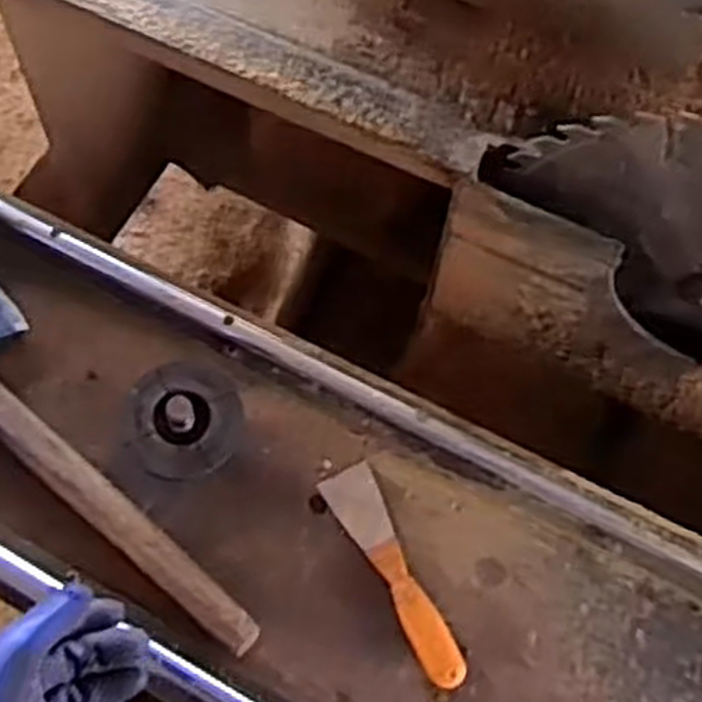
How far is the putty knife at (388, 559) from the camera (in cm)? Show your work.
Edges: (339, 470), (450, 691)
Actual size parallel to the image plane ≈ 21.3 cm
Apparent size = √((450 - 339)² + (691 - 470)²) = 247 px
Focal length ≈ 970 px
Distance from the camera = focal length · actual size / apparent size = 970 · 21.3 / 247 = 83.6 cm
